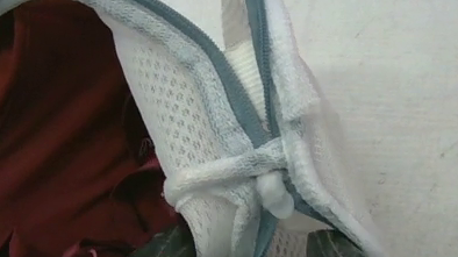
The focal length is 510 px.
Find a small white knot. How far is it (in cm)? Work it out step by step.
Position in the image: (271, 184)
Edge pixels: (264, 175), (285, 219)
Size in the image = √((285 - 264)² + (219 - 175)²) = 49 px
Actual size ≈ 1.3 cm
Distance = focal length × actual size / size in the image = 510 × 1.3 / 49 = 13.5 cm
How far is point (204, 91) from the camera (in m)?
0.143
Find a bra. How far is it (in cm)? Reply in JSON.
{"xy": [49, 129], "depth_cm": 21.7}
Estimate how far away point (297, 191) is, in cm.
12.8
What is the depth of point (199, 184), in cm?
13.4
